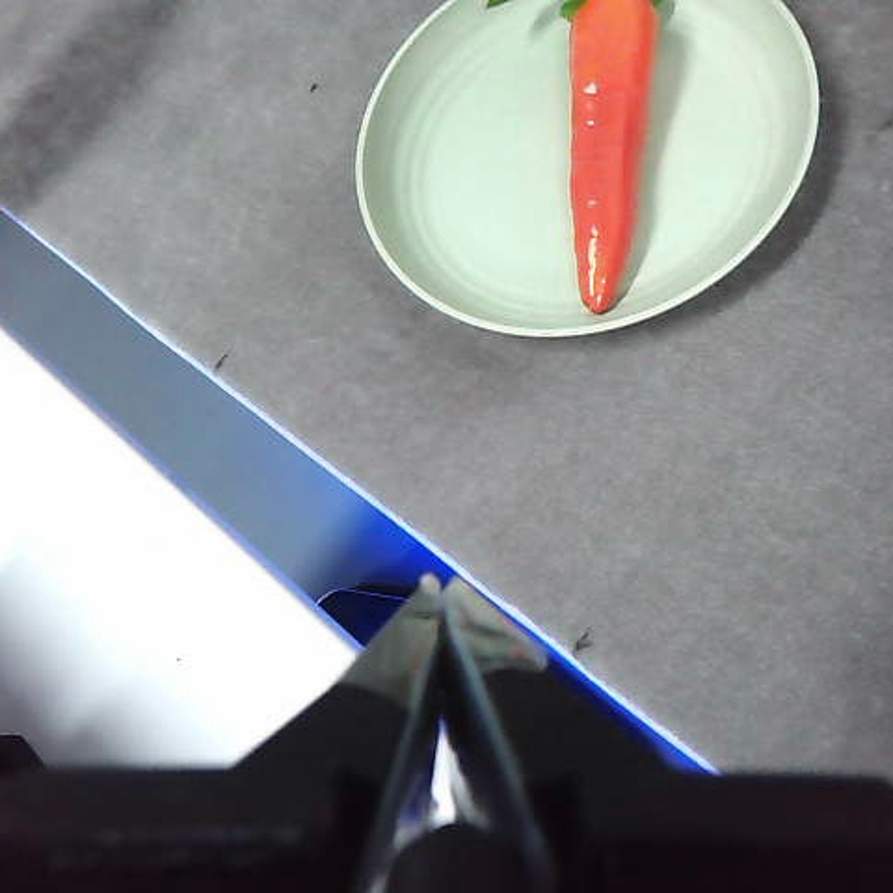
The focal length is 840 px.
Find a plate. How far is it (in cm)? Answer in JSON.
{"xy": [467, 175], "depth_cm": 40.0}
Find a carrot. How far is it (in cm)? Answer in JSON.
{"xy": [613, 138], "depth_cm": 34.9}
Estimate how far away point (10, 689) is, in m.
0.406
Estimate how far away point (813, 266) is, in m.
0.342
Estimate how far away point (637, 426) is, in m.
0.343
